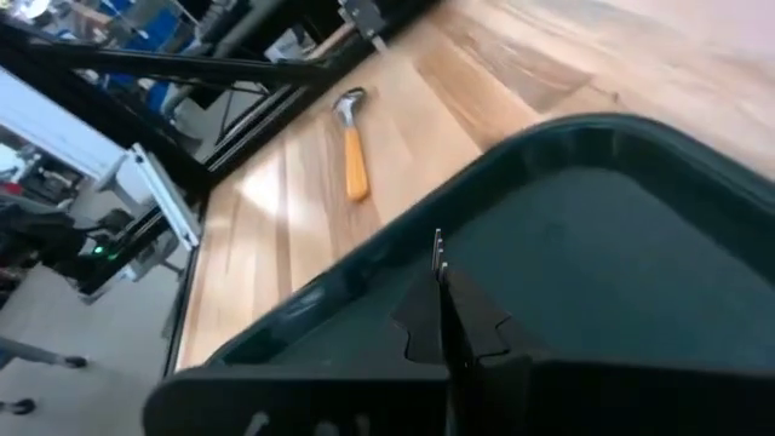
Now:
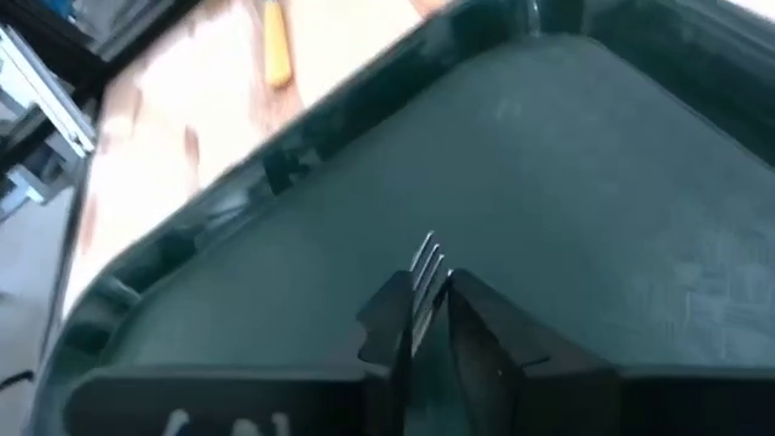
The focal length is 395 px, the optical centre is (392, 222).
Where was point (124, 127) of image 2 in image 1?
[224, 227]
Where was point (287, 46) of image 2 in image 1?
[363, 165]
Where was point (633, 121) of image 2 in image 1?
[660, 248]
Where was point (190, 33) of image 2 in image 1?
[282, 147]
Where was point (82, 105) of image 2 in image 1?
[192, 207]
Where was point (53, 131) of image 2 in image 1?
[167, 229]
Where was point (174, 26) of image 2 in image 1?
[269, 142]
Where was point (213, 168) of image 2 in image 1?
[301, 268]
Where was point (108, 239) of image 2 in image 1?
[210, 325]
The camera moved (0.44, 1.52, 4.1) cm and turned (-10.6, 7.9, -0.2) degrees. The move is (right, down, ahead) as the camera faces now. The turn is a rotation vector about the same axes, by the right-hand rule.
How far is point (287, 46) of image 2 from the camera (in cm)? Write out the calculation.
Same point in image 1: (363, 165)
Lens distortion: small
Without the rotation = (363, 165) rotated by (10.6, -7.9, 0.2) degrees = (305, 85)
Shift in y = 85 - 46 = 39 px
Pixels from centre = 85 - 222 = -137 px
Depth = (focal length * move down - pixels from centre * move ahead) / shift = (395 * 1.52 - (-137) * 4.1) / 39 = (600.4 - (-561.7)) / 39 = 1162.1 / 39 = 29.8 cm
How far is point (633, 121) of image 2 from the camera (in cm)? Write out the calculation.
Same point in image 1: (660, 248)
Lens distortion: small
Without the rotation = (660, 248) rotated by (10.6, -7.9, 0.2) degrees = (588, 176)
Shift in y = 176 - 121 = 55 px
Pixels from centre = 176 - 222 = -46 px
Depth = (focal length * move down - pixels from centre * move ahead) / shift = (395 * 1.52 - (-46) * 4.1) / 55 = (600.4 - (-188.6)) / 55 = 789 / 55 = 14.3 cm
